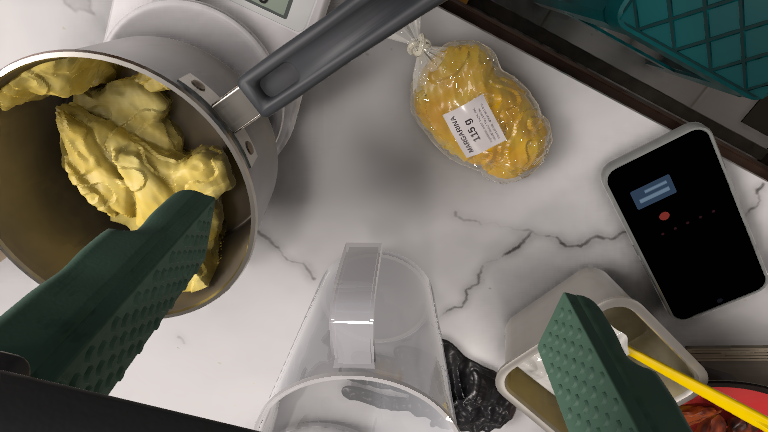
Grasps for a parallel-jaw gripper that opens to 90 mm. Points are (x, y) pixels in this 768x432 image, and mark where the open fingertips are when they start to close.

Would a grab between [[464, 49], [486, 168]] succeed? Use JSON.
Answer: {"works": false, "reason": "too_narrow"}

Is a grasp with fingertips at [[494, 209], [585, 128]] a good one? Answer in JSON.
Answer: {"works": false, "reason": "slips"}

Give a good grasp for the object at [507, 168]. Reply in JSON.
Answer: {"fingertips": [[436, 158], [528, 71]]}

